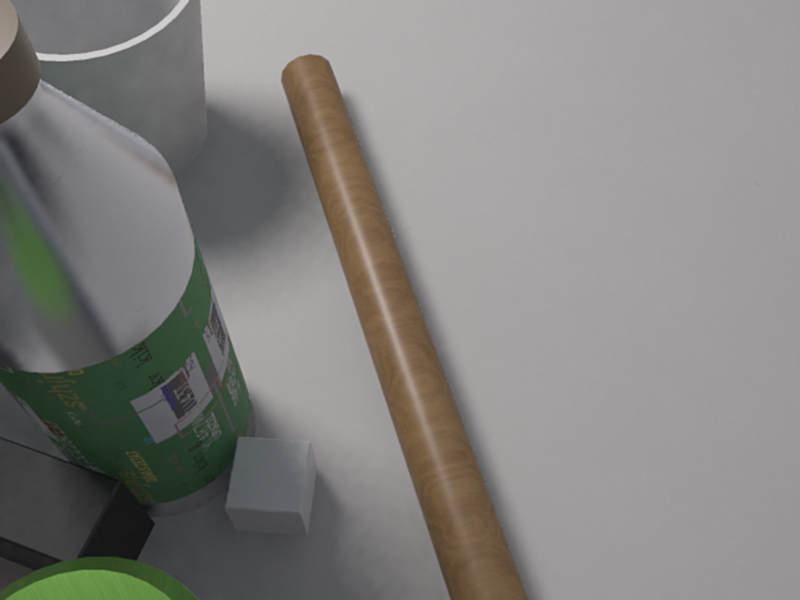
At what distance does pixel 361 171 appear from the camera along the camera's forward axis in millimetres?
383

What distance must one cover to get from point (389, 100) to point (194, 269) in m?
0.215

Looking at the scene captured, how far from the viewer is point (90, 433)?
0.860ft

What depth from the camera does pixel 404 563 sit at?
32.2cm

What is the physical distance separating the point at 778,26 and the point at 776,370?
0.199m

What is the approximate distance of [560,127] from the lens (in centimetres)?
42.6

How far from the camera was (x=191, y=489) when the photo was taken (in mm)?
317

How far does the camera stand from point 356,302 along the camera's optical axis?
358 mm

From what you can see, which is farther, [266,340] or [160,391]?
[266,340]

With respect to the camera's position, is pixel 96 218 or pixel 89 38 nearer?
pixel 96 218

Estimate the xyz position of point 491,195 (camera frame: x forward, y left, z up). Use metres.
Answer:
(0.406, -0.041, 0.047)

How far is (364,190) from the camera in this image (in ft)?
1.236

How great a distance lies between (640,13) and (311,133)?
19.2 cm

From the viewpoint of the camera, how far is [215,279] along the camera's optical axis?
38.3 cm

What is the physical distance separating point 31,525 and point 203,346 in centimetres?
8.2

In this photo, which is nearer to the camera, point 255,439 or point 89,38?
point 255,439

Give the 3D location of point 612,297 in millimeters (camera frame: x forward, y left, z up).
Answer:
(378, -89, 1)

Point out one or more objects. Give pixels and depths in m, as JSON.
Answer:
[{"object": "cube", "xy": [271, 486], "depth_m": 0.309}]
